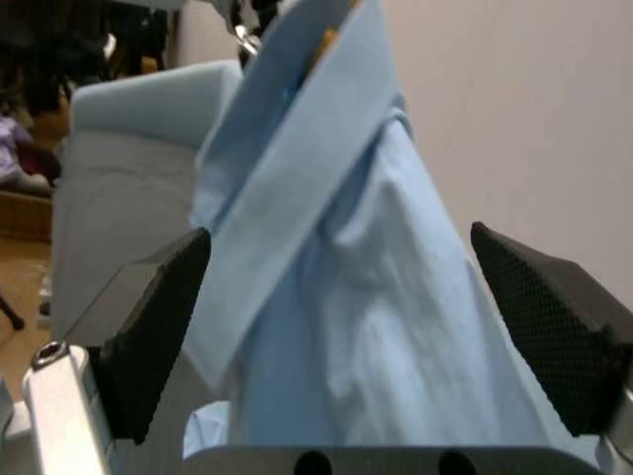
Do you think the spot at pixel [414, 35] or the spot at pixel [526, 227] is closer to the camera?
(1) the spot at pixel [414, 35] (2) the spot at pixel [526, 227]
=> (2) the spot at pixel [526, 227]
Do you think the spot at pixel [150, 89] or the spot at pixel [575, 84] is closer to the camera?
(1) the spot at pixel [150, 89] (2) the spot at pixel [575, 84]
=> (2) the spot at pixel [575, 84]
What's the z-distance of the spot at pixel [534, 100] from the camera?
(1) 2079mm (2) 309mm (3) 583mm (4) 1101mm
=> (3) 583mm
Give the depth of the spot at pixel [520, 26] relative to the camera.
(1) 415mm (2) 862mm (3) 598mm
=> (3) 598mm
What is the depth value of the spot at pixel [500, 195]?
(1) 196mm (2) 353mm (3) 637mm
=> (3) 637mm
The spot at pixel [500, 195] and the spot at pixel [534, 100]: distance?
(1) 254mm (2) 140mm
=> (2) 140mm
